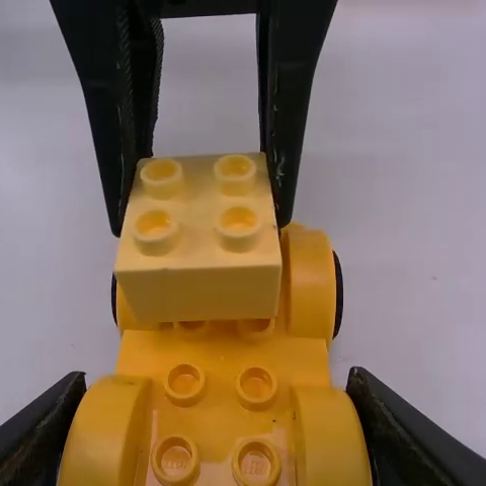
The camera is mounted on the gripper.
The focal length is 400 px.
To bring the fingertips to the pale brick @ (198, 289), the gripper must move 0.2 in left, 1.1 in up and 0.1 in forward.
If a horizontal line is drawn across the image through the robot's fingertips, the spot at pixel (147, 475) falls below it.
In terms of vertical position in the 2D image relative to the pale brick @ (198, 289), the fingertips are further down.
